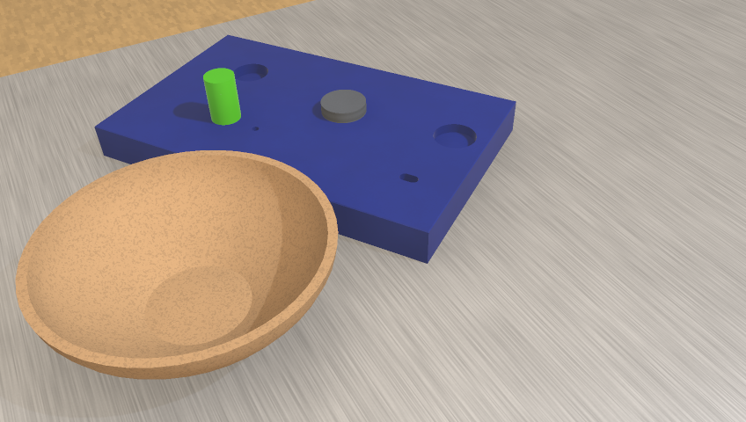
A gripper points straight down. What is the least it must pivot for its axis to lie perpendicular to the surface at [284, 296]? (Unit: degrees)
37 degrees

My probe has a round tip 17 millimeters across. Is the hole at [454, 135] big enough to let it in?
yep

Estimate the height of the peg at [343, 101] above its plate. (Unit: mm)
7 millimeters

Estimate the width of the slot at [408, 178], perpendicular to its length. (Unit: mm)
6 millimeters

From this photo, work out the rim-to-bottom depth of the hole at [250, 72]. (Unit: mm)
7 millimeters

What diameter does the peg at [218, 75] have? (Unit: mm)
18 millimeters

